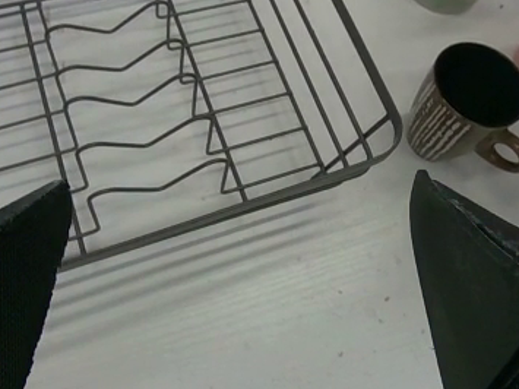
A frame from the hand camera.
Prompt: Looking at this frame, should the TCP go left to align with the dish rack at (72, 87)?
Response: Yes.

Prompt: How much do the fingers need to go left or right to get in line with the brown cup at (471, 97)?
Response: Right: 15.8 centimeters.

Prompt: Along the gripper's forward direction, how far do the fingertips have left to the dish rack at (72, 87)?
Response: Roughly 22.9 centimeters.

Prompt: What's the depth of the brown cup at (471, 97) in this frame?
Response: Roughly 42.2 centimeters.

